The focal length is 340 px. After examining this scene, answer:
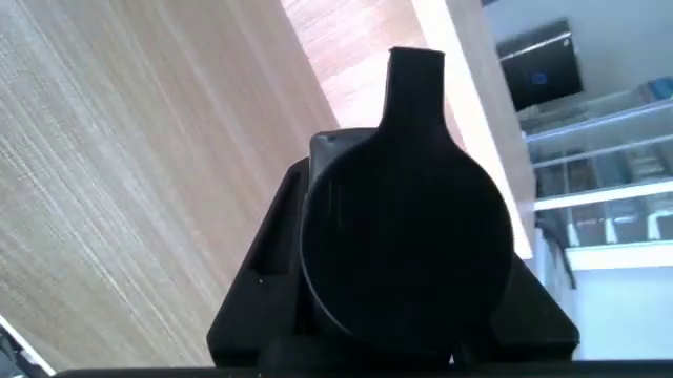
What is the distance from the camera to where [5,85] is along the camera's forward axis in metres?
0.24

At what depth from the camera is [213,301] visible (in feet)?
1.15

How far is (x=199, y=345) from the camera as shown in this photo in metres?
0.33

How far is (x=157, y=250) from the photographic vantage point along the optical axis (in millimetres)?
311

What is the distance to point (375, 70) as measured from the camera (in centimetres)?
44.2

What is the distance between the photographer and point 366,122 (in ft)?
1.60

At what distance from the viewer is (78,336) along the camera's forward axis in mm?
257
